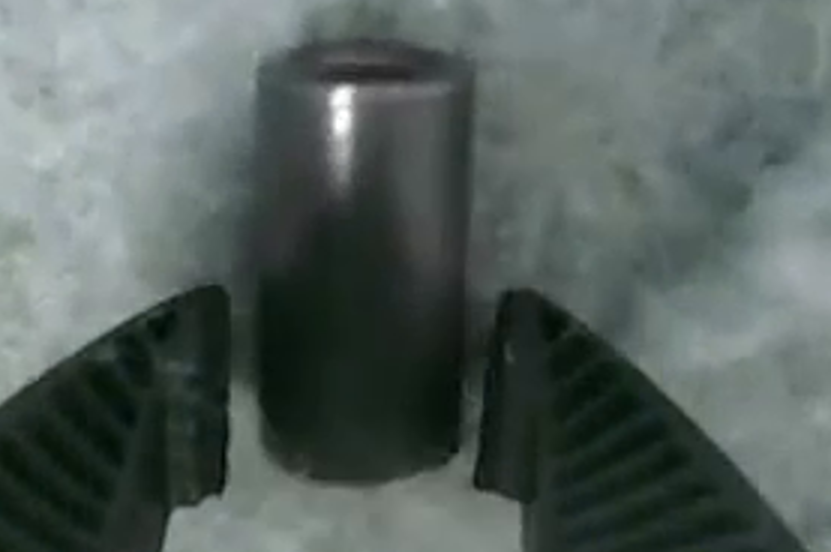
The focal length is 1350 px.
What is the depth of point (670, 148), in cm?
12.5
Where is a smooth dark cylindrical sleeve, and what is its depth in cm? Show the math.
Position in the image: (361, 193)
Opposite edges: (352, 484), (359, 40)
Apparent size = sqrt((359 - 352)**2 + (484 - 40)**2) = 444 px
Real size ~ 3.7 cm
Depth = focal length * real size / apparent size = 1350 * 3.7 / 444 = 11.2 cm
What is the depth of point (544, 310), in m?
0.122
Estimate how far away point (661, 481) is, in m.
0.101
